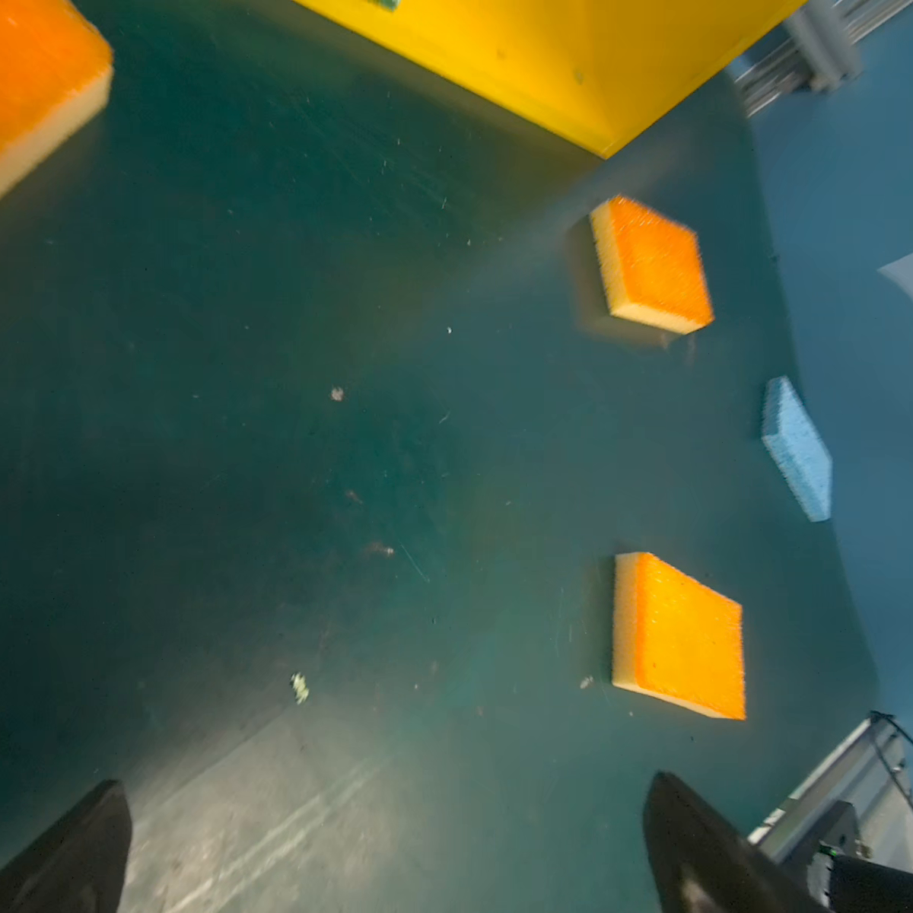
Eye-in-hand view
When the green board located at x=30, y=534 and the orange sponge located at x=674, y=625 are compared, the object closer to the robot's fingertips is the green board.
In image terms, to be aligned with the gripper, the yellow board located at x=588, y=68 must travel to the left.
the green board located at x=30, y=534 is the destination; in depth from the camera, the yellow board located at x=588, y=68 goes closer
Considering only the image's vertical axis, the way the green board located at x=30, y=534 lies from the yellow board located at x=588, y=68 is down.
